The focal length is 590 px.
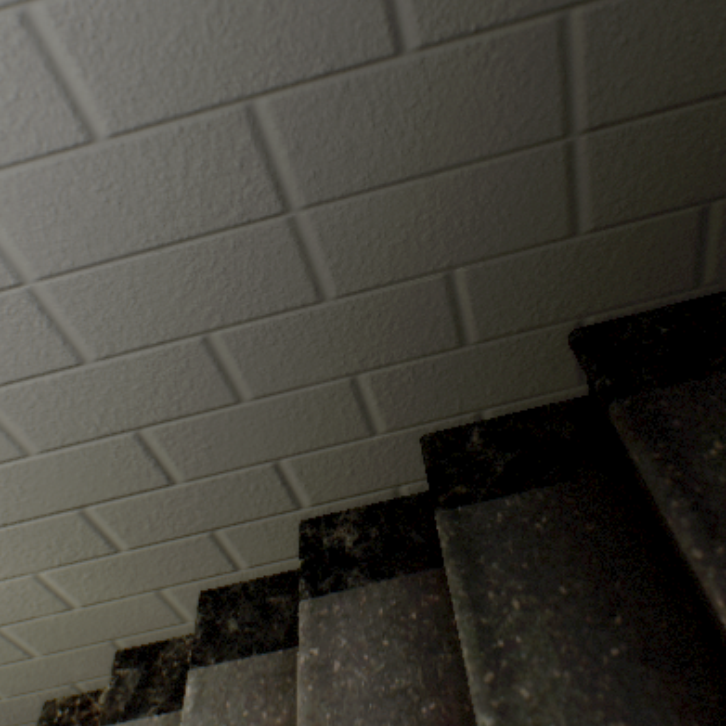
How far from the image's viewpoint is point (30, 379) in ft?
3.25

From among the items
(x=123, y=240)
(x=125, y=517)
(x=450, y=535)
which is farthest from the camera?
(x=125, y=517)

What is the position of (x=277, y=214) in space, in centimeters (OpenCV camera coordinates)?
(-12, -21, 82)

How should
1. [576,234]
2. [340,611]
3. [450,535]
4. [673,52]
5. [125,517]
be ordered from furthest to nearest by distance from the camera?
[125,517] > [340,611] > [450,535] > [576,234] > [673,52]

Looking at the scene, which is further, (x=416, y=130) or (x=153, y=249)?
(x=153, y=249)

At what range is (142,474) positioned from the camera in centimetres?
117

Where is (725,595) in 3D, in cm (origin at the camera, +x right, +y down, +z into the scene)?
(40, 25, 68)

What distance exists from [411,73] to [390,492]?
2.80 ft

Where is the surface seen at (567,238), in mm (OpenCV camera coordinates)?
(314, -194, 886)

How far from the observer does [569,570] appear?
92 cm

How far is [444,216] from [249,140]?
0.97ft

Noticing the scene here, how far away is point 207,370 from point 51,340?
241 millimetres

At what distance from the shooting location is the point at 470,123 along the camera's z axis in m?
0.75

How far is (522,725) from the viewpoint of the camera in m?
0.81

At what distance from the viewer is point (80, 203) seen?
0.79 m

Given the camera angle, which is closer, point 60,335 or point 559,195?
point 559,195

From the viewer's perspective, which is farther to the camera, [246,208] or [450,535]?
[450,535]

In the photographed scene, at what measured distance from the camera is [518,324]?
996mm

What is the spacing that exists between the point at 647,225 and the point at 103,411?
94 centimetres

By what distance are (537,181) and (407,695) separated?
2.75 feet

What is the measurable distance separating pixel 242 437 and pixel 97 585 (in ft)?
1.93

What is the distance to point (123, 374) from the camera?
1000 millimetres

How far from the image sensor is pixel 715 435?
32.0 inches
